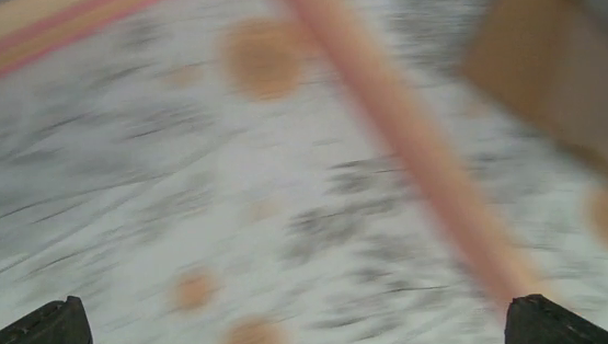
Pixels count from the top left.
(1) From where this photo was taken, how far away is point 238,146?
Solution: 233 millimeters
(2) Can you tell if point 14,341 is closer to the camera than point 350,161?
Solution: Yes
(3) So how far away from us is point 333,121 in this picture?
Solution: 248 millimeters
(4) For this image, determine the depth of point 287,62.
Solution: 248 millimeters
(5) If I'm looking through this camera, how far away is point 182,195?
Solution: 221 millimeters
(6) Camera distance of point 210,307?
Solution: 215 millimeters
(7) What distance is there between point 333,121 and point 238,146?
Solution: 52 millimeters
